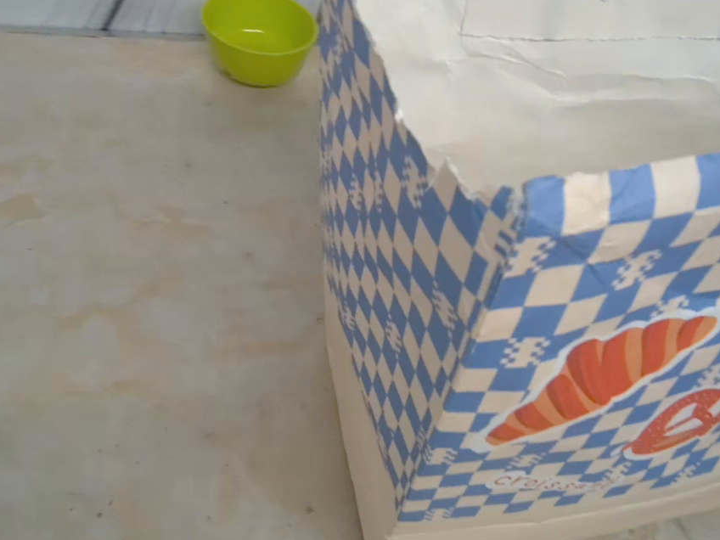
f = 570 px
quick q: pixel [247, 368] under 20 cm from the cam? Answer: no
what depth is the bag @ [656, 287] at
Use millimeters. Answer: 145 mm
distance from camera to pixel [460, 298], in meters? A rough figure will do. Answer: 0.14 m
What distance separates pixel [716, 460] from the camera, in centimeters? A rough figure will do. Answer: 28 cm
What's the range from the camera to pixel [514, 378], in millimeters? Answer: 160 mm
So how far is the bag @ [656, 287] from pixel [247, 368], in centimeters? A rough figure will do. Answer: 28 cm
